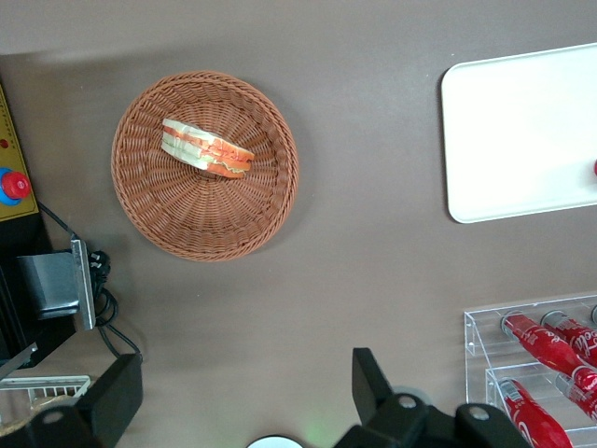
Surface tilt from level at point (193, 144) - 45 degrees
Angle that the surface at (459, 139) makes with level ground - 0 degrees
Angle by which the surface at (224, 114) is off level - 1 degree
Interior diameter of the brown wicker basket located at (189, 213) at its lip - 27.7 centimeters
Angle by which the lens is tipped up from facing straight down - 12 degrees
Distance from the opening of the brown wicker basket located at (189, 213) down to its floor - 4.5 centimeters
